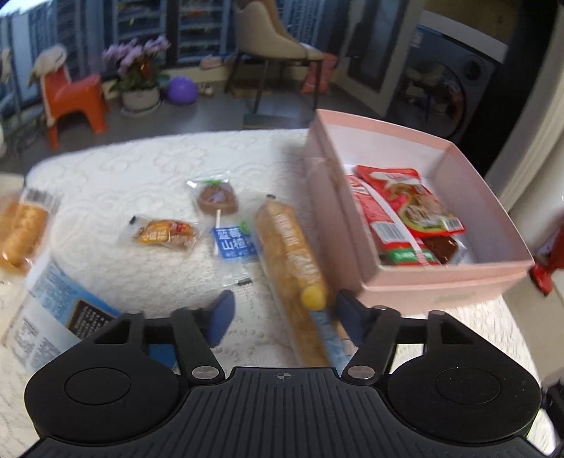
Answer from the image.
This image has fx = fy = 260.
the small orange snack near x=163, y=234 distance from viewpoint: 0.180 metres
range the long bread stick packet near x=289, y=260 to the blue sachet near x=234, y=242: 0.055 metres
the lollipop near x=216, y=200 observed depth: 0.221 metres
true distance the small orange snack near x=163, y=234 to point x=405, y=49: 1.851 metres
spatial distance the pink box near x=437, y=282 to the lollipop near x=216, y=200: 0.181 metres
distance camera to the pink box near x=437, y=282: 0.144 metres
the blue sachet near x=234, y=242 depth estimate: 0.201 metres
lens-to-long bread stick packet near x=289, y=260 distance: 0.167 metres
